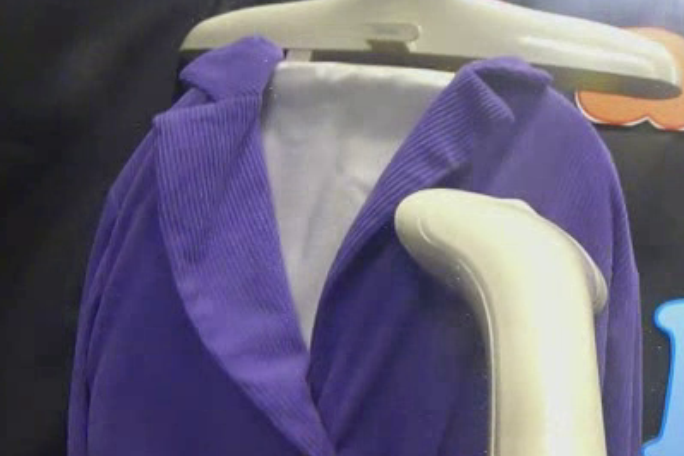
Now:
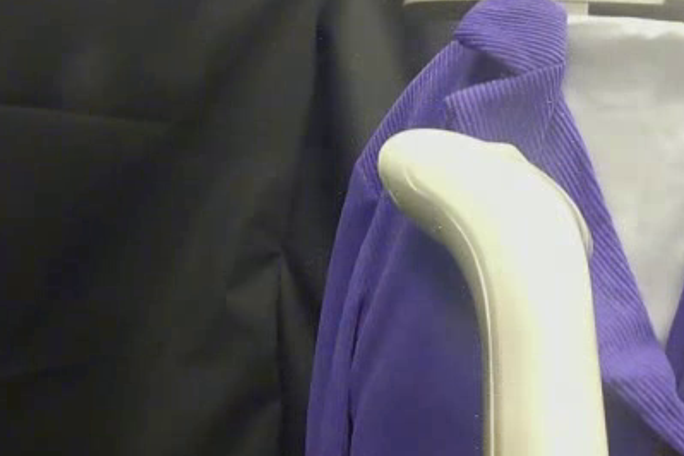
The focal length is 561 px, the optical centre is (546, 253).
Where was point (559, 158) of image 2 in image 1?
[232, 187]
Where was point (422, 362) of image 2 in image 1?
[127, 358]
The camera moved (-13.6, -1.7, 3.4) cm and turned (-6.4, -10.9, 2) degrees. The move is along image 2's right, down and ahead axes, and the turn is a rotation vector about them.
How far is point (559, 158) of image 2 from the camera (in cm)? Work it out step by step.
Same point in image 1: (232, 187)
Lens distortion: too large to triangulate
Estimated depth ≈ 28.4 cm
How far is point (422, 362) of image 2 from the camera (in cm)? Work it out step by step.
Same point in image 1: (127, 358)
Lens distortion: too large to triangulate
Estimated depth ≈ 29.3 cm
